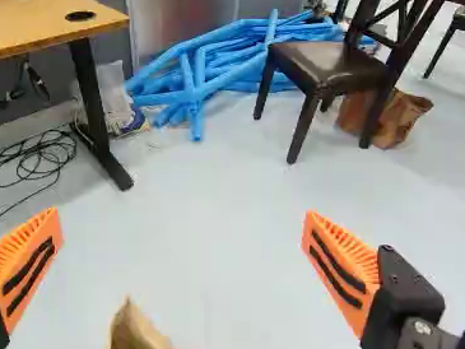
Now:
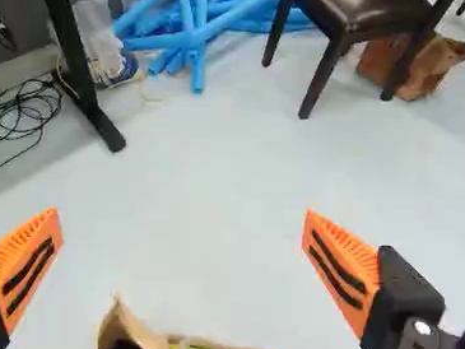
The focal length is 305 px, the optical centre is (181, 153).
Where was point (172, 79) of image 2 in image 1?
[174, 130]
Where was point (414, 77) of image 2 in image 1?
[386, 127]
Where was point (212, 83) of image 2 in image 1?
[209, 133]
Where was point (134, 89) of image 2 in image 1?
[141, 138]
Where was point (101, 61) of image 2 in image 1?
[114, 114]
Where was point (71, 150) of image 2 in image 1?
[84, 189]
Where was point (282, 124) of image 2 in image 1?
[271, 168]
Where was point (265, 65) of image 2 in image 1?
[256, 119]
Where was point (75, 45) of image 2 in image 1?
[95, 100]
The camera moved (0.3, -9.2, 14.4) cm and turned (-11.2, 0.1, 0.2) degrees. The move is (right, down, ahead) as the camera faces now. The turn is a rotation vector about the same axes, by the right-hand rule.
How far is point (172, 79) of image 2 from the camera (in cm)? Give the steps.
In image 1: (174, 130)
Lens distortion: small
With the camera's turn undone = (174, 130) rotated by (11.2, -0.1, -0.2) degrees = (173, 68)
Disparity in y = 68 − 79 = -11 px
Pixels from centre = 68 − 153 = -85 px
Depth = (focal length × move down − pixels from centre × move ahead) ÷ disparity = (305 × (-9.2) − (-85) × 14.4) ÷ (-11) = (-2806 − (-1224)) ÷ (-11) = -1582 ÷ (-11) = 143.8 cm
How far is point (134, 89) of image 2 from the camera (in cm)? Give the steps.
In image 1: (141, 138)
Lens distortion: small
With the camera's turn undone = (141, 138) rotated by (11.2, -0.1, -0.2) degrees = (139, 77)
Disparity in y = 77 − 89 = -12 px
Pixels from centre = 77 − 153 = -76 px
Depth = (focal length × move down − pixels from centre × move ahead) ÷ disparity = (305 × (-9.2) − (-76) × 14.4) ÷ (-12) = (-2806 − (-1094.4)) ÷ (-12) = -1711.6 ÷ (-12) = 142.6 cm
